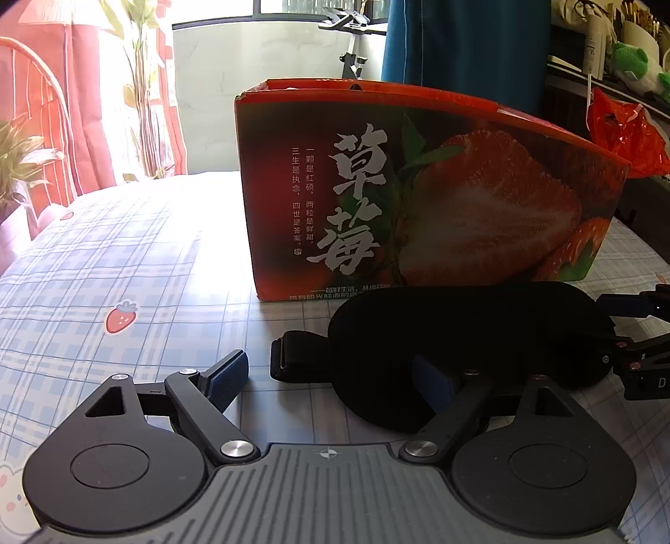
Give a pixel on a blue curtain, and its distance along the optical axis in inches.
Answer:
[465, 42], 14 inches
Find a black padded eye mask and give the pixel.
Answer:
[482, 327]
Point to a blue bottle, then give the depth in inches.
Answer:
no blue bottle in view
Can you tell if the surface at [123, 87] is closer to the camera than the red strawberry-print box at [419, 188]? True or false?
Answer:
false
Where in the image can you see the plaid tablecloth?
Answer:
[126, 260]
